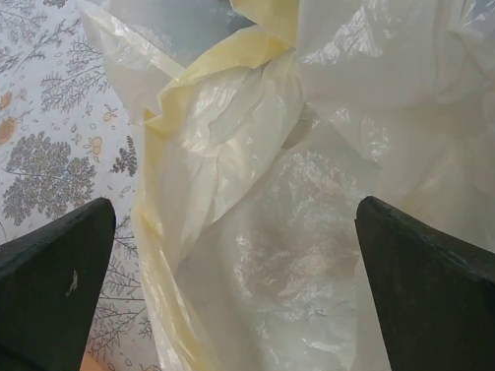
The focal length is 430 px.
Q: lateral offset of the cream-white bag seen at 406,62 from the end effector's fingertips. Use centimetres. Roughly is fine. right 5 centimeters
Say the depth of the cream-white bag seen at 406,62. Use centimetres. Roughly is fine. 12 centimeters
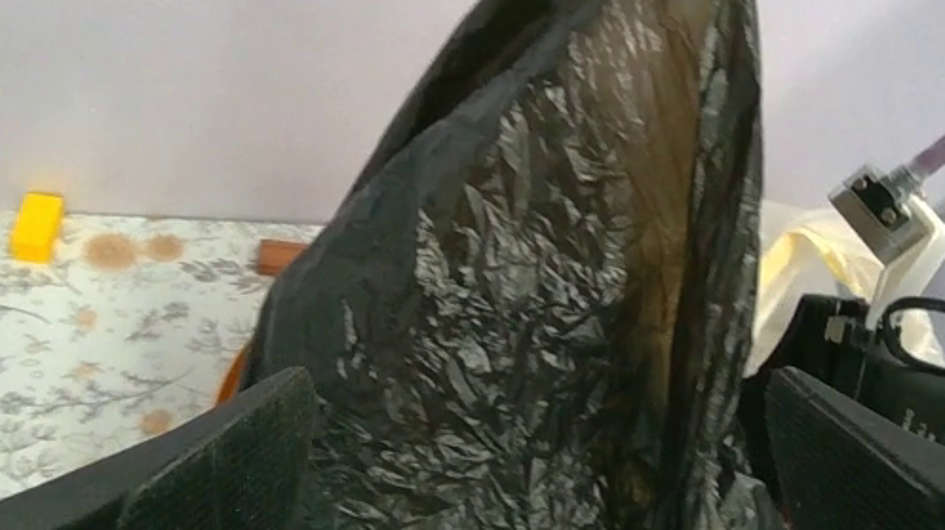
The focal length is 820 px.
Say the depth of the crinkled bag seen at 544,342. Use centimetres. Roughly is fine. 24 centimeters
